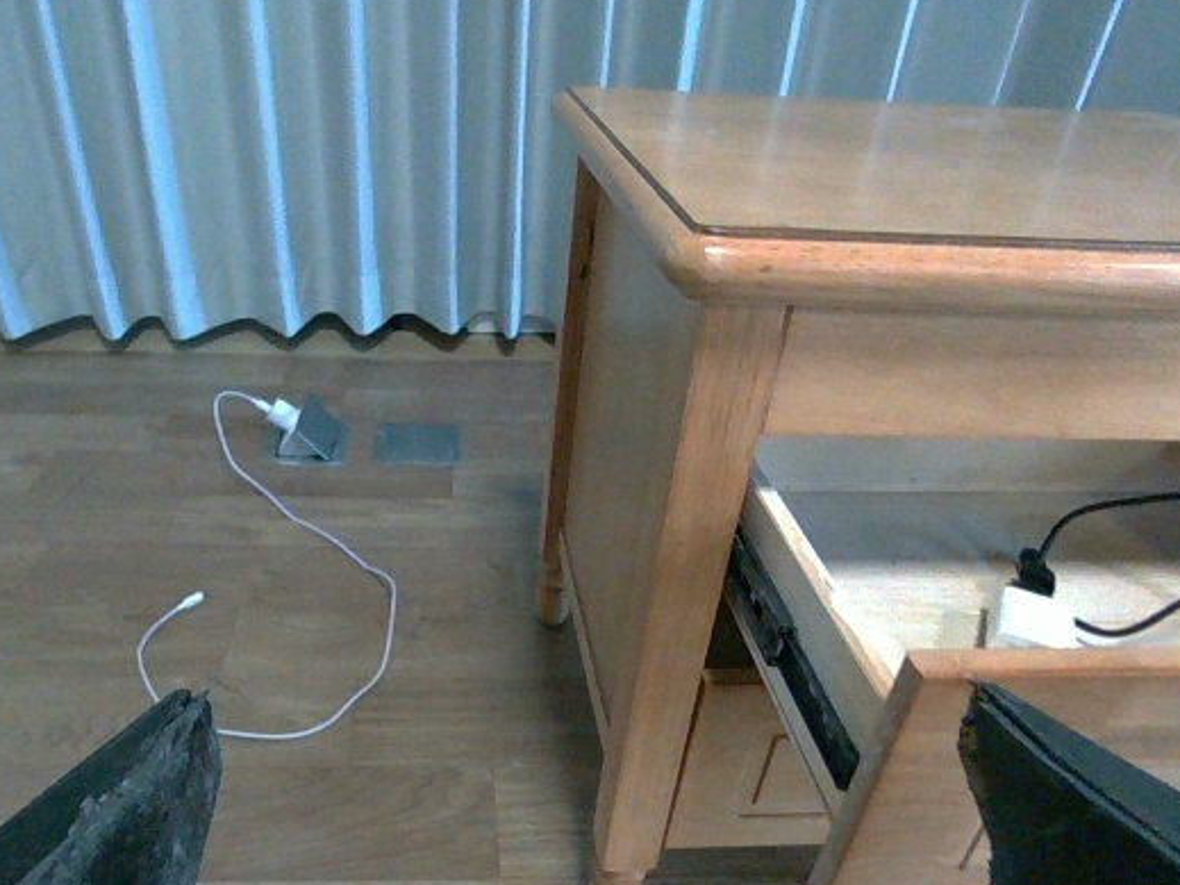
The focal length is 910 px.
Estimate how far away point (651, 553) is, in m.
0.467
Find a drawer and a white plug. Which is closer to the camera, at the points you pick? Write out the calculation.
Drawer: at (883, 542), depth ≈ 55.6 cm
White plug: at (1024, 622), depth ≈ 49.3 cm
Compare the depths: 49.3 < 55.6
Answer: white plug
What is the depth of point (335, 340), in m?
1.655
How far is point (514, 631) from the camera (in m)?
0.967
